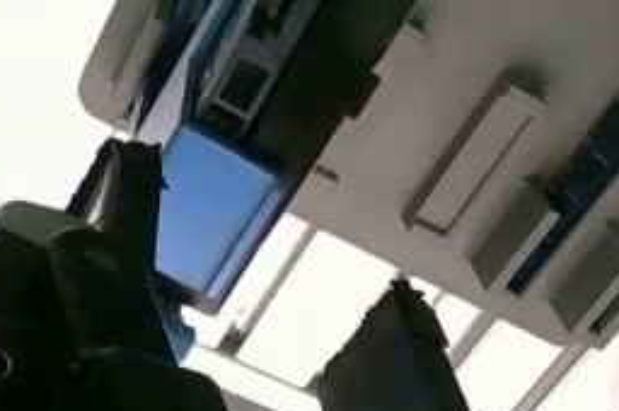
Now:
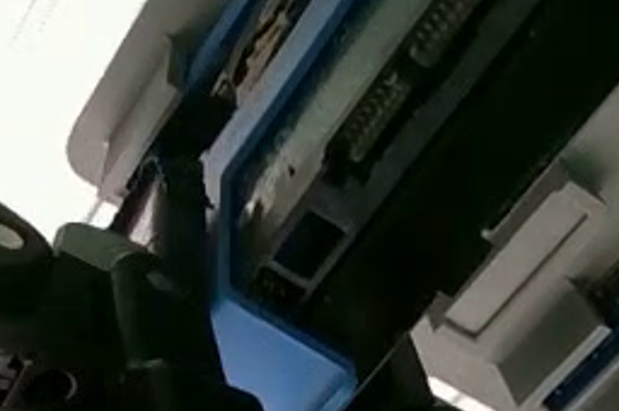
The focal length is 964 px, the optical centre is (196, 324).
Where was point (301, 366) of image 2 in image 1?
[247, 176]
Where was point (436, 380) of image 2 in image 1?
[416, 277]
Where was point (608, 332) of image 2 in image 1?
[557, 217]
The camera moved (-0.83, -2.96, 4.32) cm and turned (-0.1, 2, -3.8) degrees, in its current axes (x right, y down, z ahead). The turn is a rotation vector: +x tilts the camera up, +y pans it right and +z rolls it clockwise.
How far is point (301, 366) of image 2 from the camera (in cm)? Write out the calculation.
In image 1: (247, 176)
Lens distortion: small
Without the rotation = (247, 176) rotated by (0.1, -2, 3.8) degrees = (223, 177)
Parallax in y = 177 - 366 = -189 px
Pixels from centre = 177 - 324 = -147 px
Depth = (focal length * move down - pixels from centre * move ahead) / parallax = (964 * (-2.96) - (-147) * 4.32) / (-189) = (-2853.44 - (-635.04)) / (-189) = -2218.4 / (-189) = 11.7 cm
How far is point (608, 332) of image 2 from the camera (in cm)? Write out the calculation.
In image 1: (557, 217)
Lens distortion: small
Without the rotation = (557, 217) rotated by (0.1, -2, 3.8) degrees = (525, 239)
Parallax in y = 239 - 332 = -93 px
Pixels from centre = 239 - 324 = -85 px
Depth = (focal length * move down - pixels from centre * move ahead) / parallax = (964 * (-2.96) - (-85) * 4.32) / (-93) = (-2853.44 - (-367.2)) / (-93) = -2486.24 / (-93) = 26.7 cm
